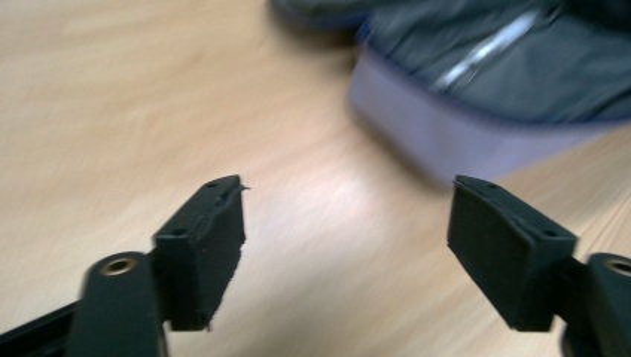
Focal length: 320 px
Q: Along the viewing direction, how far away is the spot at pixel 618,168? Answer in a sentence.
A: That's 0.184 m.
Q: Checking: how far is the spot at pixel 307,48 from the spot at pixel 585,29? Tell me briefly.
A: Around 0.211 m, point to point.
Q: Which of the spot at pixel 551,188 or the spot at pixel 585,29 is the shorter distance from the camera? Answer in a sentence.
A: Pretty sure it's the spot at pixel 551,188.
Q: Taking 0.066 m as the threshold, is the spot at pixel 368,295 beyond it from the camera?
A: Yes.
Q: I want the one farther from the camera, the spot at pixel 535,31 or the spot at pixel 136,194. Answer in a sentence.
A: The spot at pixel 535,31 is the farther one.
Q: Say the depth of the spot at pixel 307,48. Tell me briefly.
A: About 0.221 m.
